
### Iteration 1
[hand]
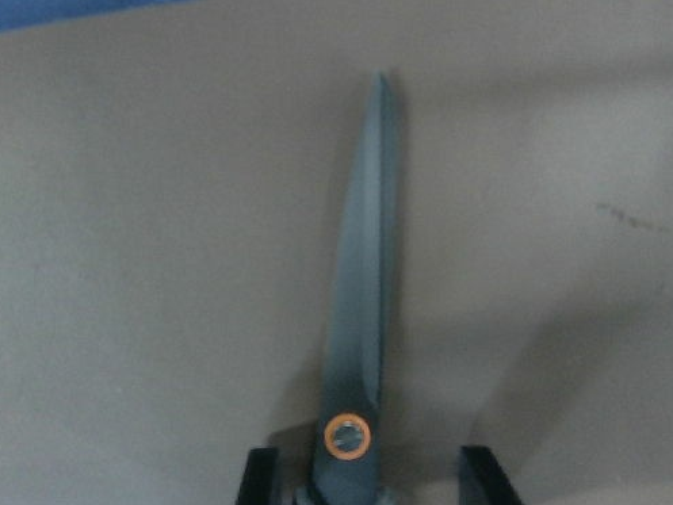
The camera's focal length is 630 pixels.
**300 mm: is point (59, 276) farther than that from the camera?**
no

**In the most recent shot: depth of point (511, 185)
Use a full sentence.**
The depth of point (511, 185) is 146 mm.

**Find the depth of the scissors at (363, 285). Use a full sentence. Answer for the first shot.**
The scissors at (363, 285) sit 145 mm from the camera.


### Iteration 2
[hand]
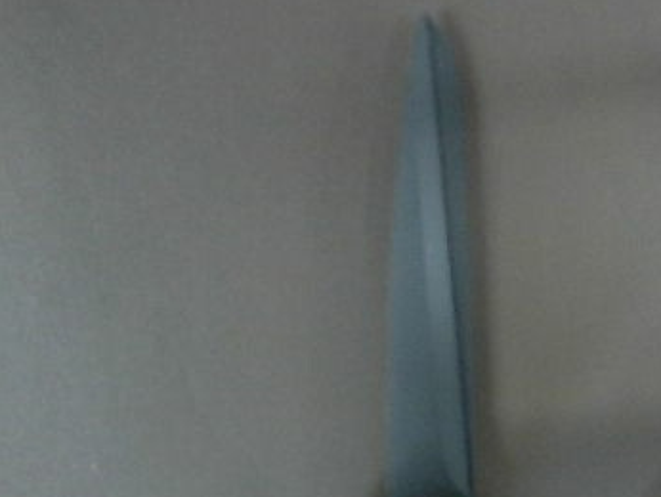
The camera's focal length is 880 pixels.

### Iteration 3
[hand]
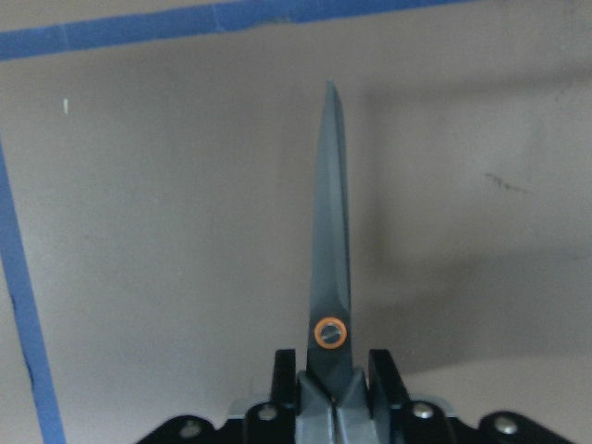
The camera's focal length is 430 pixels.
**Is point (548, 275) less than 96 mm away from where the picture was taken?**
no

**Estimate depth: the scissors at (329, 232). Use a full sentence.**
The estimated depth of the scissors at (329, 232) from the camera is 143 mm.

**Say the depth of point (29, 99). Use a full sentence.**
Seen from the camera, point (29, 99) lies at a depth of 160 mm.


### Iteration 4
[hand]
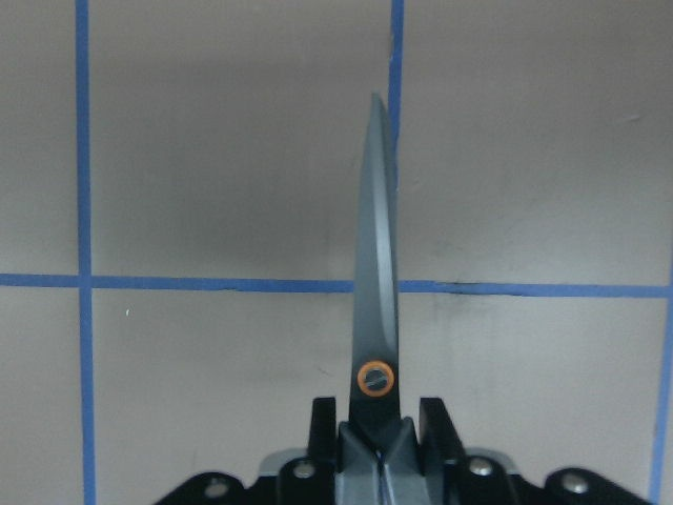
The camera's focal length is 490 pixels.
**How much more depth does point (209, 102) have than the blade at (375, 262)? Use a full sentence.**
Seen from the camera, point (209, 102) lies further off than the blade at (375, 262) by about 232 mm.

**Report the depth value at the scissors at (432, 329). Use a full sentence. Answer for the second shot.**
The distance between the lens and the scissors at (432, 329) is 141 mm.

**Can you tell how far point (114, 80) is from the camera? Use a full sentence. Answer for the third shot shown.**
Point (114, 80) sits 158 mm from the camera.

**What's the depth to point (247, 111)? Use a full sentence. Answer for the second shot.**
Looking through the camera, point (247, 111) is about 146 mm away.

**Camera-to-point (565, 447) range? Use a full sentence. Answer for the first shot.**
Relative to the camera, point (565, 447) sits at a depth of 155 mm.

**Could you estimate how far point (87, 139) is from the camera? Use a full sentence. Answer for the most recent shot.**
Point (87, 139) sits 376 mm from the camera.

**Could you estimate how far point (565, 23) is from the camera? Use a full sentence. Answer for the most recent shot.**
The distance between the camera and point (565, 23) comes out to 379 mm.

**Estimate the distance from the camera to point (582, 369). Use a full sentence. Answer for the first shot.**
The estimated depth of point (582, 369) from the camera is 152 mm.

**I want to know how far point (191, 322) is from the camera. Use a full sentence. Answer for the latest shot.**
From the lens, point (191, 322) is about 389 mm away.

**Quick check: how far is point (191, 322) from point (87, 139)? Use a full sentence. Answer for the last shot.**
The distance from point (191, 322) to point (87, 139) is 163 mm.

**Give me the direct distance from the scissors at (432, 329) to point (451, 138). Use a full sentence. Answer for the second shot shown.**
The scissors at (432, 329) and point (451, 138) sit about 31 mm from each other.

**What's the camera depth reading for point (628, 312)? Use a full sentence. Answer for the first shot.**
Point (628, 312) lies at roughly 150 mm from the camera.

